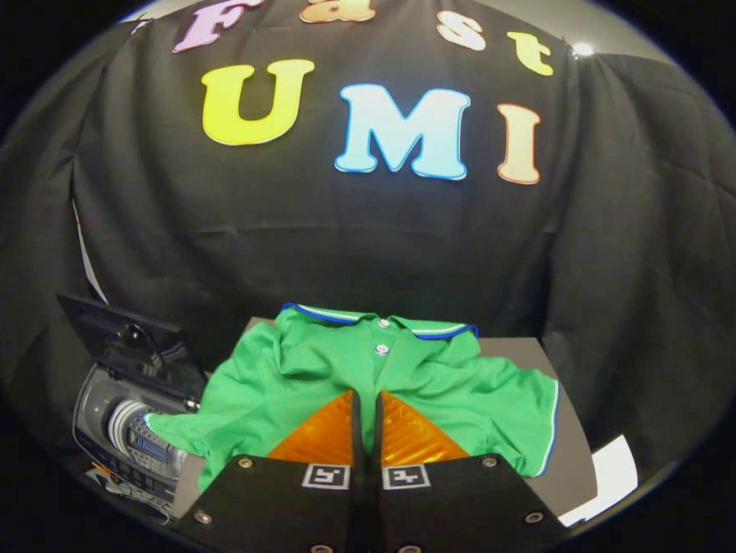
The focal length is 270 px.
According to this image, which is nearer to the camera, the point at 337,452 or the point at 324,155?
the point at 337,452

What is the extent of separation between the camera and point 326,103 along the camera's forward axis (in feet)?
1.921

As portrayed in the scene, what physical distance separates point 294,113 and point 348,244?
456 millimetres

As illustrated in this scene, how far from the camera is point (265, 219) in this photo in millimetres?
718

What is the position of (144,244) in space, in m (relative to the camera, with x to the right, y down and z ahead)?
(-0.693, -0.113, 0.637)

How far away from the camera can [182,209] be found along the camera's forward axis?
0.641 meters

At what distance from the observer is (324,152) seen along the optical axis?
657 mm

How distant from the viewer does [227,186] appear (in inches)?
25.66

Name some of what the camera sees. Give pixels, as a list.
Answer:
- green shirt [368, 385]
- washing machine [133, 435]

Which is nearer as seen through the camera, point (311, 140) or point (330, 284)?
point (311, 140)

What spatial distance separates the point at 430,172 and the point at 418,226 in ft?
0.591

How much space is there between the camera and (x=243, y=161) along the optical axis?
63.0 cm

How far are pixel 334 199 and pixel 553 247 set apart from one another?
722 millimetres

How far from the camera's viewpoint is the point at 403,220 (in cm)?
75.5

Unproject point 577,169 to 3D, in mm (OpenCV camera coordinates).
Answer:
(686, -407, 636)

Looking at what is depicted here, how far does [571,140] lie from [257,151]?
39.13 inches

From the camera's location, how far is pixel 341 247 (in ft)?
2.573
